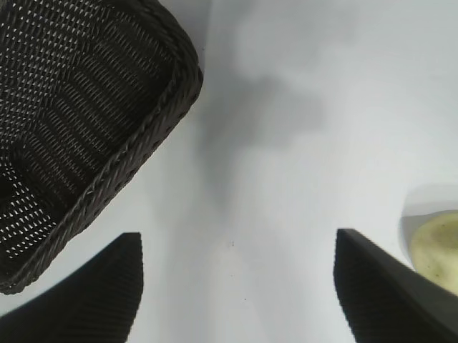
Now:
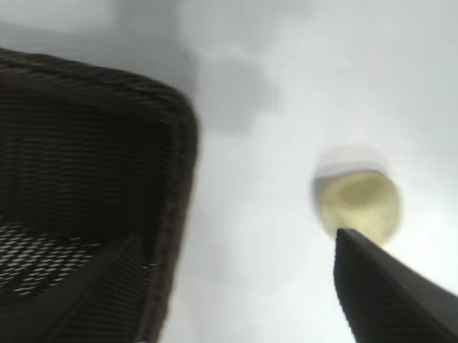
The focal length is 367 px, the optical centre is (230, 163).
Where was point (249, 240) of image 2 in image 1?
hidden
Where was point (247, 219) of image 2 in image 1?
hidden
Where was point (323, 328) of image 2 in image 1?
out of view
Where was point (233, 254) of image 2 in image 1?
hidden
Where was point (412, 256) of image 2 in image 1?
out of view
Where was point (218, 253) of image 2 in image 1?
hidden
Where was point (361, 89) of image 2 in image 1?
out of view
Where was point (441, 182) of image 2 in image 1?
out of view
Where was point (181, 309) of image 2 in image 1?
out of view
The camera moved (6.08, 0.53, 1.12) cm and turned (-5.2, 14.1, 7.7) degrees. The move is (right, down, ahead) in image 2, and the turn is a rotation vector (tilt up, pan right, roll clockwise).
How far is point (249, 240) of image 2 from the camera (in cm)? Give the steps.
Same point in image 1: hidden, so can't triangulate
Depth ≈ 31.4 cm
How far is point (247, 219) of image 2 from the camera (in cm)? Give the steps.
Same point in image 1: hidden, so can't triangulate
Depth ≈ 31.3 cm
